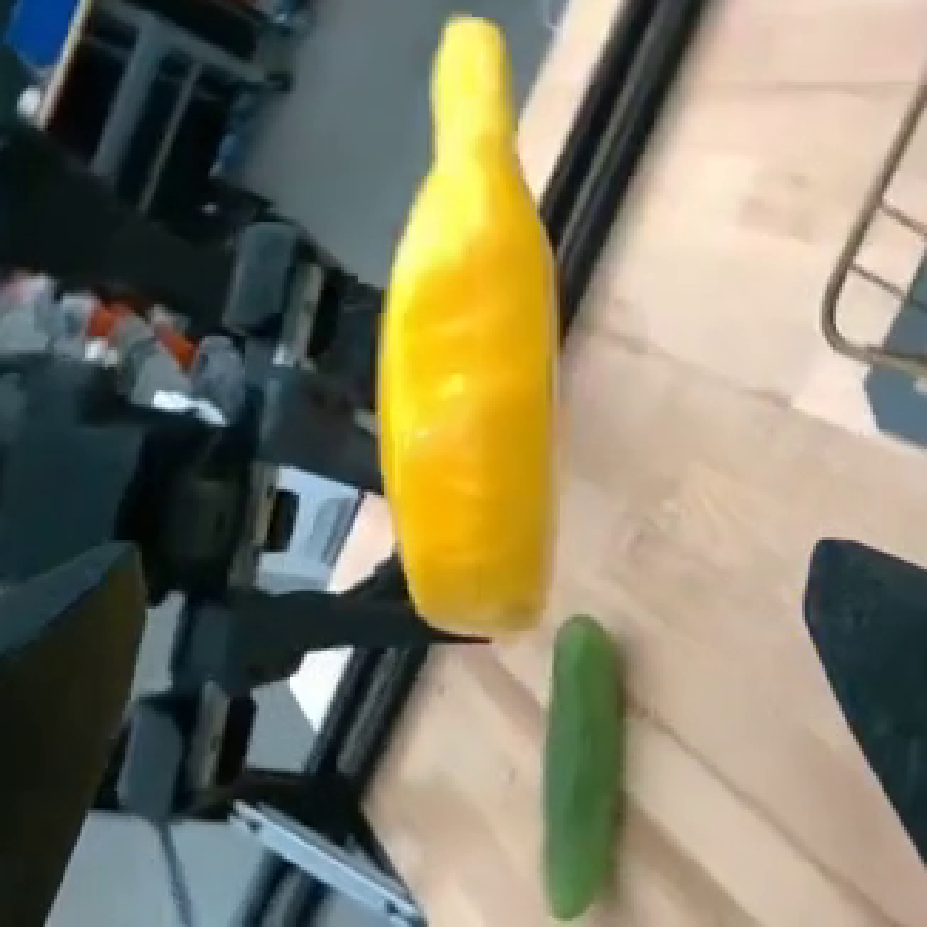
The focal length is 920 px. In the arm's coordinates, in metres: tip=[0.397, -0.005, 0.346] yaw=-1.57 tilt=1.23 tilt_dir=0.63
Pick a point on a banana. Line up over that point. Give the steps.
Banana: pixel (467, 362)
Spot straight below the gripper: right of the image
Gap right in the image ≈ -0.023 m
Gap up in the image ≈ 0.049 m
Image right, in the arm's axes = (cos(yaw), sin(yaw)) = (cos(-1.57), sin(-1.57)) = (0.001, -1.000)
Image up, in the arm's axes = (-sin(yaw), cos(yaw)) = (1.000, 0.001)
Move = gap right · image right + gap up · image up = -0.023 · (0.001, -1.000) + 0.049 · (1.000, 0.001) = (0.049, 0.023) m
Goal = tip + move = (0.397, -0.005) + (0.049, 0.023) = (0.446, 0.018) m
Length of the move = √(0.049² + 0.023²) = 0.054 m
Lined up before the move (within 0.02 m)? 0.054 ≥ 0.02, so no
